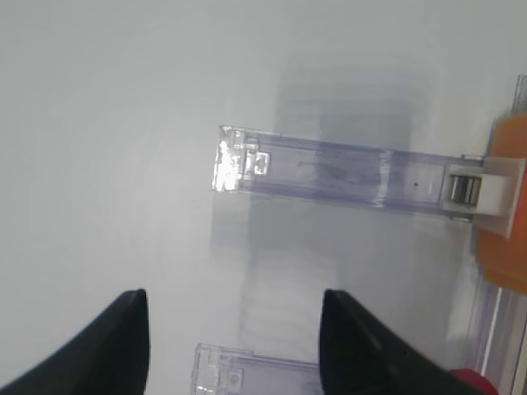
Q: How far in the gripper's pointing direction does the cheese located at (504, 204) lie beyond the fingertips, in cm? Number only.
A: 10.5
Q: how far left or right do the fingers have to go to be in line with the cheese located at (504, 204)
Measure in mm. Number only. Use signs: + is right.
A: 134
